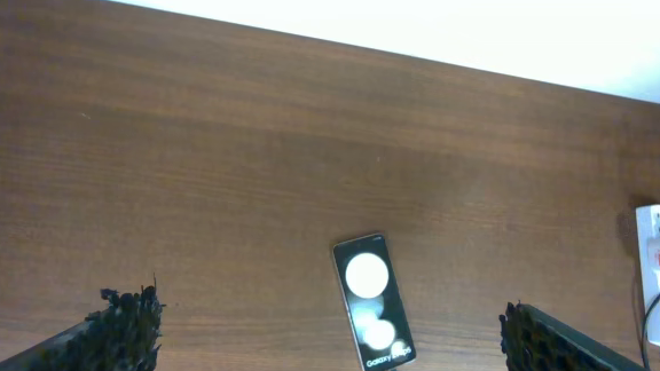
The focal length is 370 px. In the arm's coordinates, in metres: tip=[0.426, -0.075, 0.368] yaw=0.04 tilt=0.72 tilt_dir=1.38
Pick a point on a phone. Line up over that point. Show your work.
Phone: at (375, 308)
Going straight down, the gripper lands at: (275, 289)
Error right in the picture ~ 0.125 m
Error up in the picture ~ -0.024 m
Picture right, in the arm's axes = (cos(yaw), sin(yaw)) = (cos(0.04), sin(0.04)) = (0.999, 0.040)
Picture up, in the arm's axes = (-sin(yaw), cos(yaw)) = (-0.040, 0.999)
Move = error right * picture right + error up * picture up = 0.125 * (0.999, 0.040) + (-0.024) * (-0.040, 0.999) = (0.126, -0.019) m
Goal = tip + move = (0.426, -0.075) + (0.126, -0.019) = (0.552, -0.094) m
Distance to move = sqrt(0.126**2 + (-0.019)**2) = 0.127 m
Already lined up (within 0.02 m)? 0.127 >= 0.02, so no
